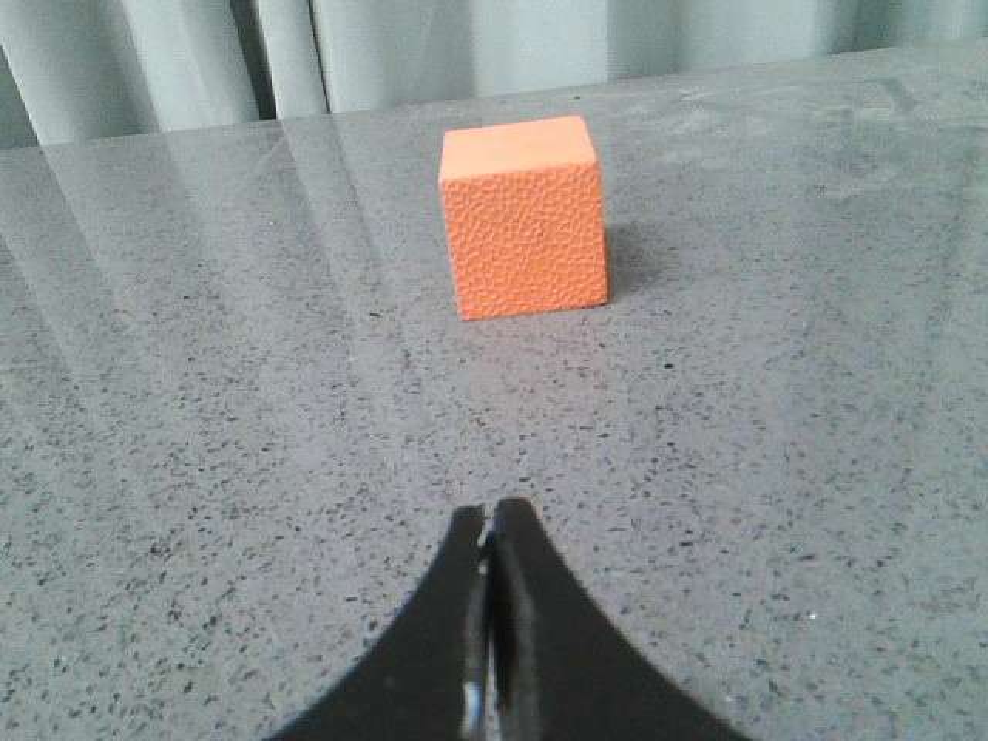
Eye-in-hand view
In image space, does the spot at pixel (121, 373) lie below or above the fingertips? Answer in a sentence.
The spot at pixel (121, 373) appears above the fingertips in the picture.
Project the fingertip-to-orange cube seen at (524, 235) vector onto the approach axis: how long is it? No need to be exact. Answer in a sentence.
It's 19 centimeters.
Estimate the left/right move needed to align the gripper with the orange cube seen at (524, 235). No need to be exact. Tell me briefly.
Roughly 1 centimeter right.
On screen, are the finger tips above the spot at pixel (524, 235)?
No.
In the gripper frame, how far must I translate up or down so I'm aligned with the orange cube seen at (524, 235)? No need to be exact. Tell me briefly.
Around 1 centimeter up, I think.
